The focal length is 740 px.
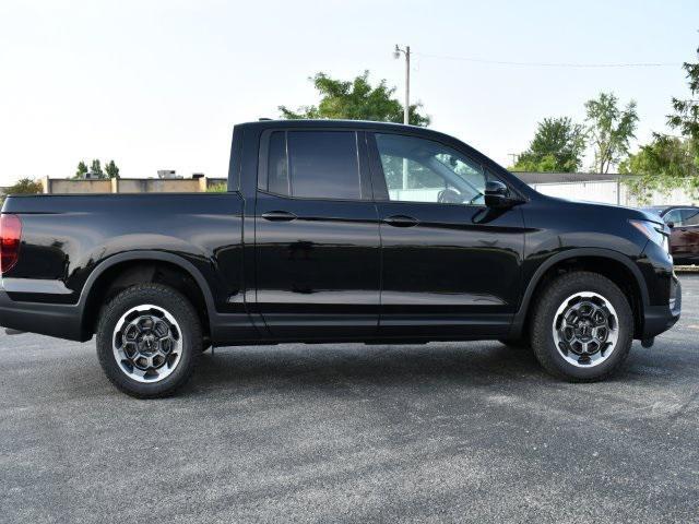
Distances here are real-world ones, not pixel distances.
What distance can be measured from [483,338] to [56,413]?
3.02 metres

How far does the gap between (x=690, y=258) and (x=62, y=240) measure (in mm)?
14219

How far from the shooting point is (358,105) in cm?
5825

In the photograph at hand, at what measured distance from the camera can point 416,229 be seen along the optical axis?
5.25 metres

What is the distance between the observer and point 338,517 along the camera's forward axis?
3.15 metres

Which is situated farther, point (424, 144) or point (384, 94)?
point (384, 94)

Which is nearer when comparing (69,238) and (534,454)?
(534,454)

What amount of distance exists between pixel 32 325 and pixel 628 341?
428cm

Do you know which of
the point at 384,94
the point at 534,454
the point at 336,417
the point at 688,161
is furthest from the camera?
the point at 384,94

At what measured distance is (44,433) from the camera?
14.5 feet

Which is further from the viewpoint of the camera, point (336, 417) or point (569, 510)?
point (336, 417)

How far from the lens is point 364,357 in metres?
6.65

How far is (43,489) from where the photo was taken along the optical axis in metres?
3.53

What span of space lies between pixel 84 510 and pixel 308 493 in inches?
39.2

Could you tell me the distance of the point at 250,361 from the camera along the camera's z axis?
654cm

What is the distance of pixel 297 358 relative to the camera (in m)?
6.61

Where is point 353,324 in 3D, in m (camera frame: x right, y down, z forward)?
(0.03, 0.44, 5.21)

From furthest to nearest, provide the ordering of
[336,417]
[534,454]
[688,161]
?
[688,161] > [336,417] > [534,454]

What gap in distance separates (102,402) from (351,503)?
2530 millimetres

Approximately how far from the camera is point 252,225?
5.13m

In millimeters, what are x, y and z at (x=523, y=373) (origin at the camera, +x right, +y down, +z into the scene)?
(1388, 892, 5887)

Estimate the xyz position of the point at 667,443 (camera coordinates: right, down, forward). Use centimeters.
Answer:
(178, 101, 412)

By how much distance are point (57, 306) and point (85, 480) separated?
5.96ft
